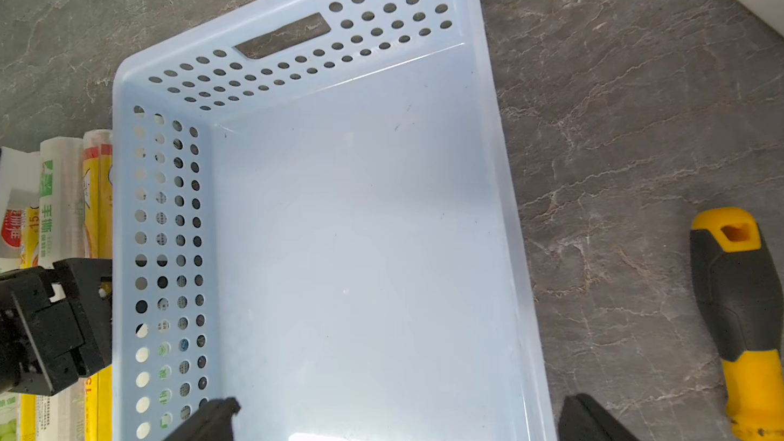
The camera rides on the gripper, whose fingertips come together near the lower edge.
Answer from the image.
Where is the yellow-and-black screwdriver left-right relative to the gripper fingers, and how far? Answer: Right: 6.5 inches
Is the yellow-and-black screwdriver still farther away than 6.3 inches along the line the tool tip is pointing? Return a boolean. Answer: False
